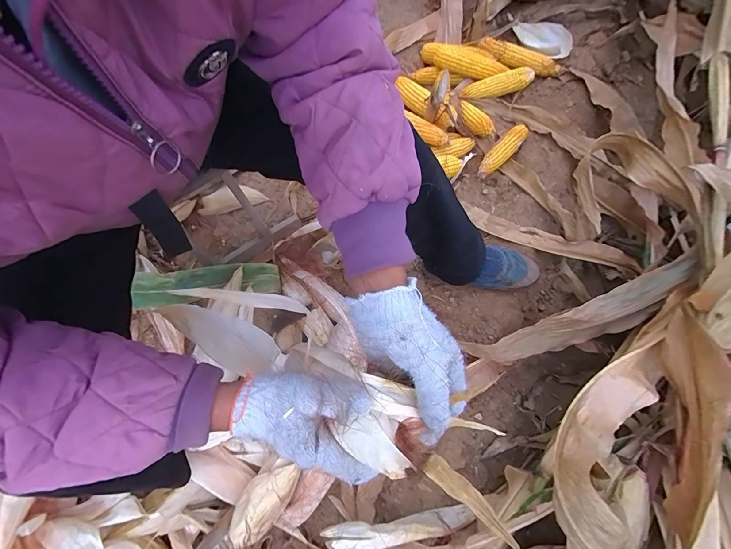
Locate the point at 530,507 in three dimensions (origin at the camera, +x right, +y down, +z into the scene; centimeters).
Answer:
(24.8, 35.0, 48.9)

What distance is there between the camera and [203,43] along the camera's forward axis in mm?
209

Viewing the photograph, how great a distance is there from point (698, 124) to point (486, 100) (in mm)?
414

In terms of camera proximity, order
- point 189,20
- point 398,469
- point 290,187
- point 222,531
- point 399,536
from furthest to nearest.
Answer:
1. point 290,187
2. point 222,531
3. point 399,536
4. point 398,469
5. point 189,20

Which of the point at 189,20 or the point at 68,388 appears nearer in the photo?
the point at 189,20

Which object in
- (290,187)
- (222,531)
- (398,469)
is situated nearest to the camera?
(398,469)

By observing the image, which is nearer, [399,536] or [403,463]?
[403,463]

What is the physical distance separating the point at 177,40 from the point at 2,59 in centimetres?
9.3

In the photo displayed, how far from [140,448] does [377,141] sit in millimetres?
294

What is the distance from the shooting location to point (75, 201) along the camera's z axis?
0.690 feet

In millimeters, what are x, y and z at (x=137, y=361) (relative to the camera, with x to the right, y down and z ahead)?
(-187, 71, 268)

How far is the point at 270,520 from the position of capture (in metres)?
0.55

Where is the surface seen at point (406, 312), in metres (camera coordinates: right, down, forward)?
(0.032, 0.029, 0.250)

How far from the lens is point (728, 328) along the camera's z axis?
386 mm

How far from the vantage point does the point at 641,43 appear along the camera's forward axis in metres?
0.83

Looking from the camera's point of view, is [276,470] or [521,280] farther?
[521,280]

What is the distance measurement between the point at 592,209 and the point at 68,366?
73.6cm

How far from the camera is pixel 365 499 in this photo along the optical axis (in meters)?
0.57

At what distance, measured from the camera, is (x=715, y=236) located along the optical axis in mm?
472

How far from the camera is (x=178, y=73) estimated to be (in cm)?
22.0

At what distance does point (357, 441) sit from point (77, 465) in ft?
0.65

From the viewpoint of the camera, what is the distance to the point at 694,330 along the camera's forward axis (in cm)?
40.1

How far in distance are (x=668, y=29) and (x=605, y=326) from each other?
0.71 m
